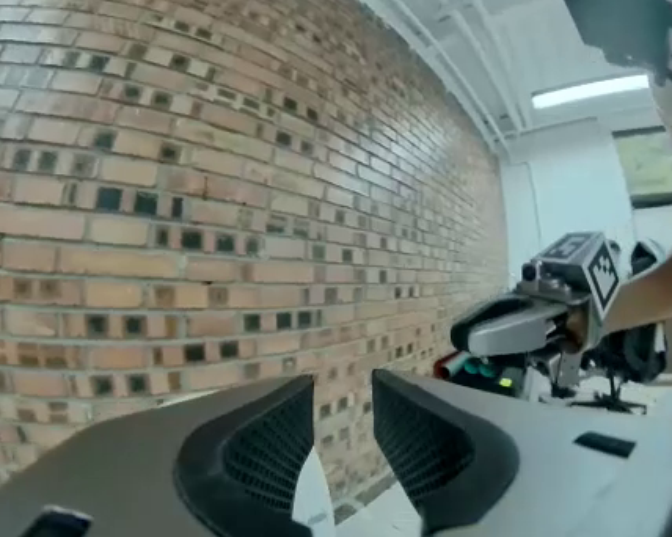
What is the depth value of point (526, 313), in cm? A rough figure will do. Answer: 19
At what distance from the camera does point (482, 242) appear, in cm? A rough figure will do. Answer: 170
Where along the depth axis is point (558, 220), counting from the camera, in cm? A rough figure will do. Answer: 196
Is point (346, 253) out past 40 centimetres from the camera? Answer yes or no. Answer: Yes
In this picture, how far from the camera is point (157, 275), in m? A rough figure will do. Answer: 0.42
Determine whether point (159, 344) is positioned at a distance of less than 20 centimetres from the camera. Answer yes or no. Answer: No
